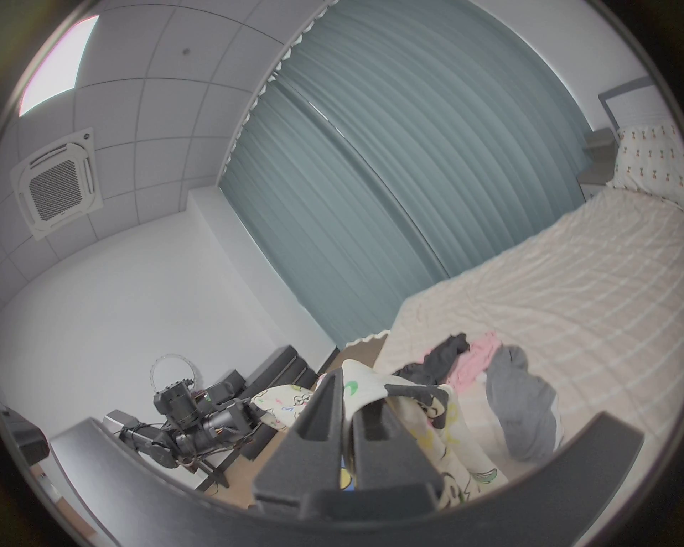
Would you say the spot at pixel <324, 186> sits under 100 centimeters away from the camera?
no
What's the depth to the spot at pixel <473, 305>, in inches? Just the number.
28.9
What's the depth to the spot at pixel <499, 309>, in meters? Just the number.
0.591
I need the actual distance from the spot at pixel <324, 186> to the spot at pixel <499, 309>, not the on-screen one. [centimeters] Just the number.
154.5
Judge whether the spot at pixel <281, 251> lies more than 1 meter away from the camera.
yes
